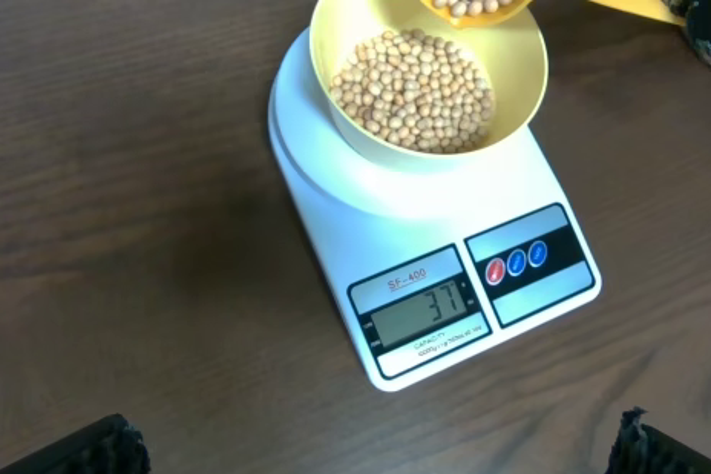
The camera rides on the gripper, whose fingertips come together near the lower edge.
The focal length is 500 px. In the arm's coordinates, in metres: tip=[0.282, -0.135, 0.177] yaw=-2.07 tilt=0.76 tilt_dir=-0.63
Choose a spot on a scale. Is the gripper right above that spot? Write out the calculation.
Scale: pixel (454, 252)
Spot straight below the gripper: (336, 436)
Offset right in the picture ≈ 0.061 m
Offset up in the picture ≈ 0.101 m
Picture right, in the arm's axes = (cos(yaw), sin(yaw)) = (cos(-2.07), sin(-2.07)) = (-0.479, -0.878)
Picture up, in the arm's axes = (-sin(yaw), cos(yaw)) = (0.878, -0.479)
Move = offset right × picture right + offset up × picture up = 0.061 × (-0.479, -0.878) + 0.101 × (0.878, -0.479) = (0.059, -0.102) m
New position = tip + move = (0.282, -0.135) + (0.059, -0.102) = (0.341, -0.237) m
Distance to move = √(0.059² + (-0.102)²) = 0.118 m
Lined up (within 0.02 m)? 0.118 ≥ 0.02, so no
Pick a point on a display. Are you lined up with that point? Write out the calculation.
Display: pixel (432, 306)
Spot straight below the gripper: (336, 436)
Offset right in the picture ≈ 0.049 m
Offset up in the picture ≈ 0.070 m
Picture right, in the arm's axes = (cos(yaw), sin(yaw)) = (cos(-2.07), sin(-2.07)) = (-0.479, -0.878)
Picture up, in the arm's axes = (-sin(yaw), cos(yaw)) = (0.878, -0.479)
Move = offset right × picture right + offset up × picture up = 0.049 × (-0.479, -0.878) + 0.070 × (0.878, -0.479) = (0.038, -0.077) m
New position = tip + move = (0.282, -0.135) + (0.038, -0.077) = (0.320, -0.212) m
Distance to move = √(0.038² + (-0.077)²) = 0.086 m
Lined up (within 0.02 m)? 0.086 ≥ 0.02, so no
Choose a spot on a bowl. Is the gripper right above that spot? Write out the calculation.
Bowl: pixel (507, 48)
Spot straight below the gripper: (336, 436)
Offset right in the picture ≈ 0.082 m
Offset up in the picture ≈ 0.203 m
Picture right, in the arm's axes = (cos(yaw), sin(yaw)) = (cos(-2.07), sin(-2.07)) = (-0.479, -0.878)
Picture up, in the arm's axes = (-sin(yaw), cos(yaw)) = (0.878, -0.479)
Move = offset right × picture right + offset up × picture up = 0.082 × (-0.479, -0.878) + 0.203 × (0.878, -0.479) = (0.139, -0.169) m
New position = tip + move = (0.282, -0.135) + (0.139, -0.169) = (0.421, -0.304) m
Distance to move = √(0.139² + (-0.169)²) = 0.219 m
Lined up (within 0.02 m)? 0.219 ≥ 0.02, so no
